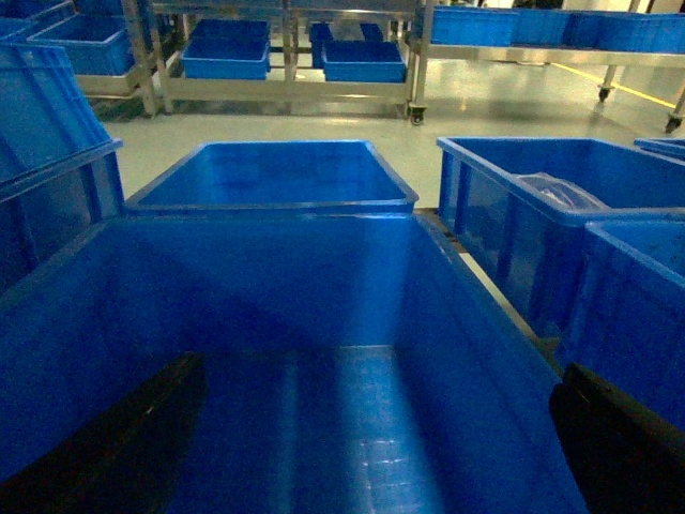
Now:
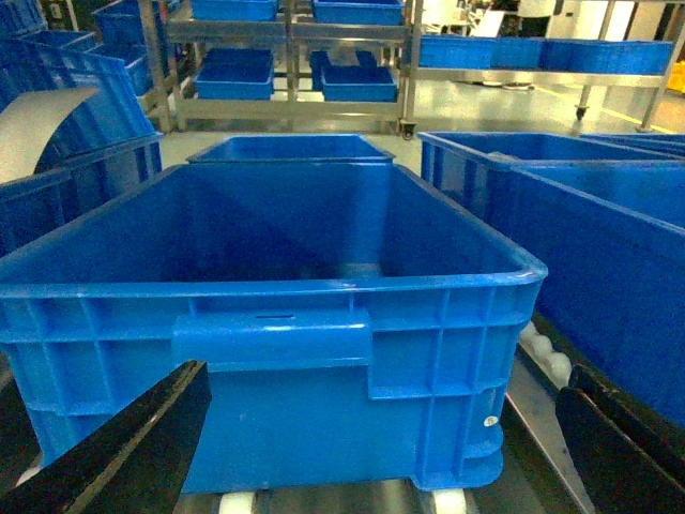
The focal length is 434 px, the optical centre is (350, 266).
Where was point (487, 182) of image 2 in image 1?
[542, 234]
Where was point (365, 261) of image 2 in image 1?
[374, 342]
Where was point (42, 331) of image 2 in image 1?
out of view
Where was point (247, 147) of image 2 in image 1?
[226, 157]
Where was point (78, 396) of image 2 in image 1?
out of view
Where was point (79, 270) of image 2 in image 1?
out of view
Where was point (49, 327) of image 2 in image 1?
out of view
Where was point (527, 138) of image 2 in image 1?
[569, 146]
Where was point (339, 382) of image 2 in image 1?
out of view
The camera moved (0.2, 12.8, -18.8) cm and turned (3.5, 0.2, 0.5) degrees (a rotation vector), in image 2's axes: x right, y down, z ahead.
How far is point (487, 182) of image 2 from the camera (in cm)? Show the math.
Same point in image 1: (542, 234)
Lens distortion: small
With the camera's turn undone = (542, 234) rotated by (-3.5, -0.2, -0.5) degrees = (539, 259)
Disparity in y = 259 - 182 = 77 px
Pixels from centre = 259 - 266 = -7 px
Depth = (focal length × move down - pixels from centre × move ahead) / disparity = (434 × 12.8 - (-7) × (-18.8)) / 77 = (5555.2 - 131.6) / 77 = 5423.6 / 77 = 70.4 cm
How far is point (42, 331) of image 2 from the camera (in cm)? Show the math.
Same point in image 1: out of view, so can't triangulate
Depth ≈ 22.8 cm
